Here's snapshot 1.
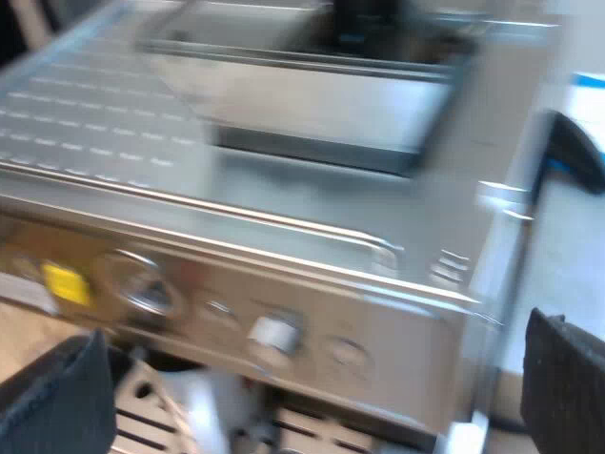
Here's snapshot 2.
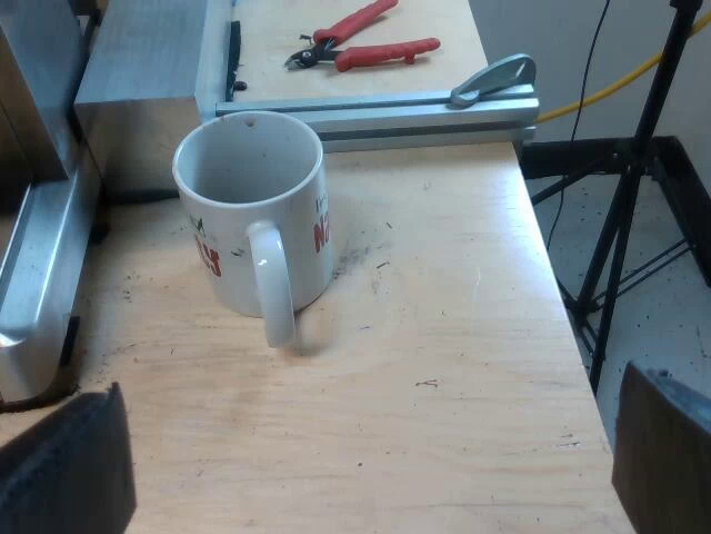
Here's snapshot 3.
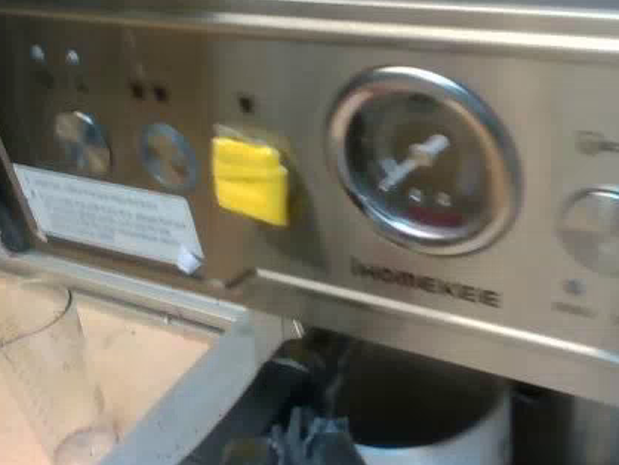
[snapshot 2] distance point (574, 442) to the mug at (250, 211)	210 millimetres.
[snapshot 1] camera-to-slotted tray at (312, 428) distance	474 millimetres.
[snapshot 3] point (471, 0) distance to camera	187 millimetres.
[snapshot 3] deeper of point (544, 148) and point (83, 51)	Point (83, 51).
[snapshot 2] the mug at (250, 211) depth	358 millimetres.
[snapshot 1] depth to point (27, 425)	68 millimetres.
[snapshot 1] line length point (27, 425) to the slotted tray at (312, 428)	431 millimetres.
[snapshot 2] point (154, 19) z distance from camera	513 millimetres.
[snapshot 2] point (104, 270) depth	457 millimetres.
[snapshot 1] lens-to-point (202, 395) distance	401 millimetres.
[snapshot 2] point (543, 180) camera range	1712 millimetres.
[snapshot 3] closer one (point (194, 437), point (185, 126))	Point (185, 126).
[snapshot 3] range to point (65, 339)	511 millimetres.
